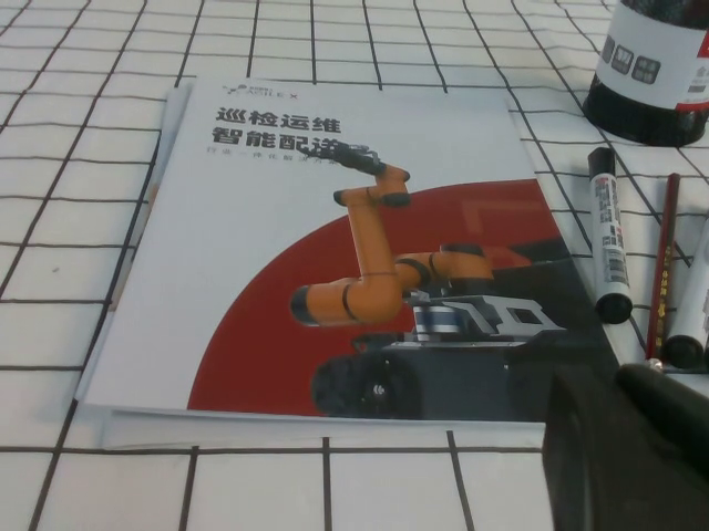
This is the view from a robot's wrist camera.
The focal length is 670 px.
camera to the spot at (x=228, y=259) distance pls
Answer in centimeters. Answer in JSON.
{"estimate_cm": 32.6}
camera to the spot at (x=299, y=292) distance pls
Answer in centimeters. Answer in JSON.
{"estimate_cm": 31.1}
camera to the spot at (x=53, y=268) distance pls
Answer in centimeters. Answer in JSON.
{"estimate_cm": 32.2}
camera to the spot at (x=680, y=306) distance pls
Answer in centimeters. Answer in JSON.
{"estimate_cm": 31.2}
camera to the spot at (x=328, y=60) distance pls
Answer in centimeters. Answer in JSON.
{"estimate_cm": 52.0}
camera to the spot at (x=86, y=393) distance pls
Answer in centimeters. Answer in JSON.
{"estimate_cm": 26.2}
